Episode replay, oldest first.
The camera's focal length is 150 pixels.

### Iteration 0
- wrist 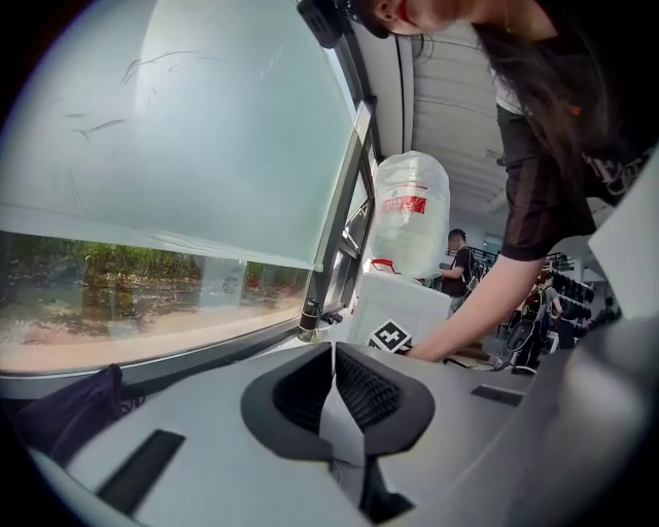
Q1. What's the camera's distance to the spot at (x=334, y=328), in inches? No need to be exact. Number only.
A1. 45


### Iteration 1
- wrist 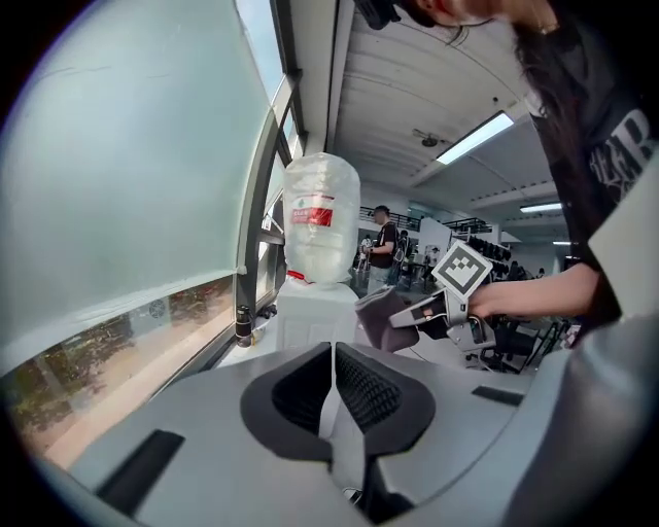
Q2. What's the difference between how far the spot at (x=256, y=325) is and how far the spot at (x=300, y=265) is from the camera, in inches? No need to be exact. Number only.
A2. 21

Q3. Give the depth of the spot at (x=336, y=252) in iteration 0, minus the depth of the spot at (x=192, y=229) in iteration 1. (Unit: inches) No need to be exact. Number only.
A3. 22

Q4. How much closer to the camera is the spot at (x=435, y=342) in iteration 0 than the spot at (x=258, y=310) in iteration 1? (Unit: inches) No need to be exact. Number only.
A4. 38

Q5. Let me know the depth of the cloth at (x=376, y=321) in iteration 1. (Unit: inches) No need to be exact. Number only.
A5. 11

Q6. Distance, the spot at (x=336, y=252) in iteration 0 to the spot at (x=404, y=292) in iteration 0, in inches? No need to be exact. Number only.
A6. 28

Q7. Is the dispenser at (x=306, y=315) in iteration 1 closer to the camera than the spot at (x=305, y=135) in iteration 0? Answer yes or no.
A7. yes

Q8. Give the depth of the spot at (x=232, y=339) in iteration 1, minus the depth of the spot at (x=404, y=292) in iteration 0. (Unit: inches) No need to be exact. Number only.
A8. 14

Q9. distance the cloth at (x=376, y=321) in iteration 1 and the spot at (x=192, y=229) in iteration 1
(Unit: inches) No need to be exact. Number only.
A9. 30

